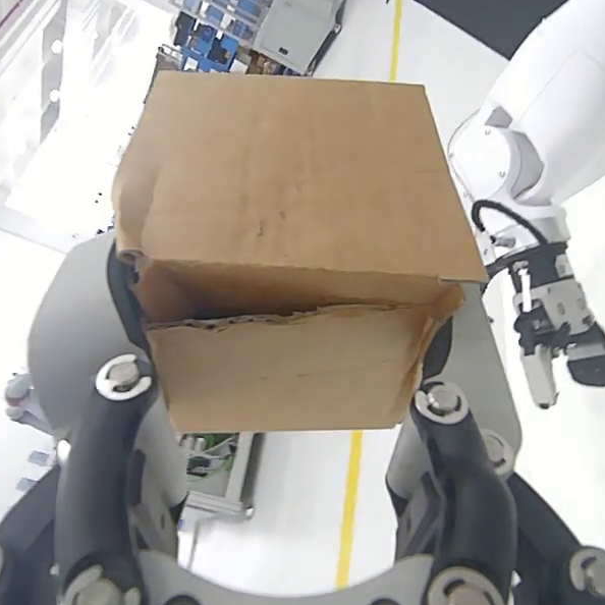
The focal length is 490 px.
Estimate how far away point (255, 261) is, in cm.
9.6
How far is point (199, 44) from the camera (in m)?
6.987
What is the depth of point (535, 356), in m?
0.435
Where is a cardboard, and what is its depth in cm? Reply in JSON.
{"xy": [293, 231], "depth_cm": 10.2}
